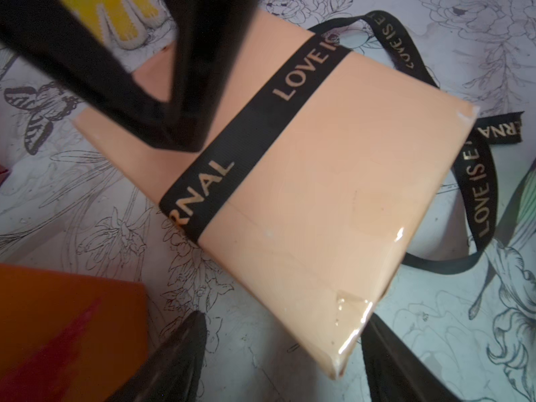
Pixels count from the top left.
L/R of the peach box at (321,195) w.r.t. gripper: Right
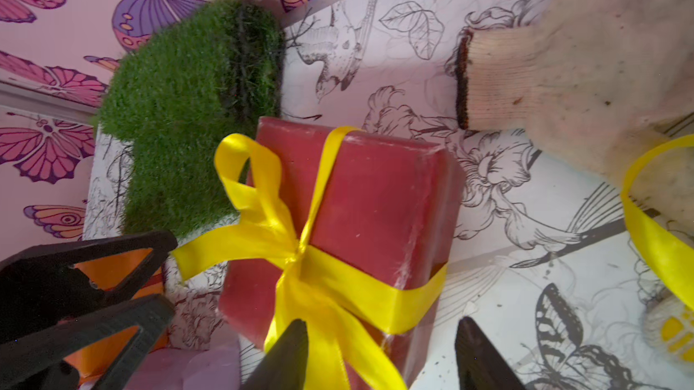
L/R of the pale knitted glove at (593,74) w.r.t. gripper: Right
